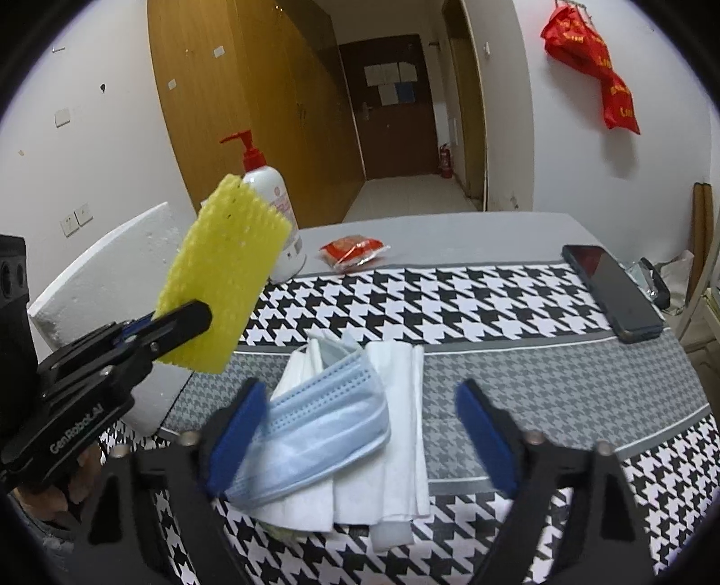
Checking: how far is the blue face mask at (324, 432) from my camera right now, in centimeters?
11.4 cm.
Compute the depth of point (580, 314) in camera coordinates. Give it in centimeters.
20.9 cm.
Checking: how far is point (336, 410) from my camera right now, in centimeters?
11.7 cm.
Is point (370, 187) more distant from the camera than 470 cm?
No.
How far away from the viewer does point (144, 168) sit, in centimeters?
98.8 cm.
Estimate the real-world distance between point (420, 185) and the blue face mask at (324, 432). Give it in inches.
132.6 in.
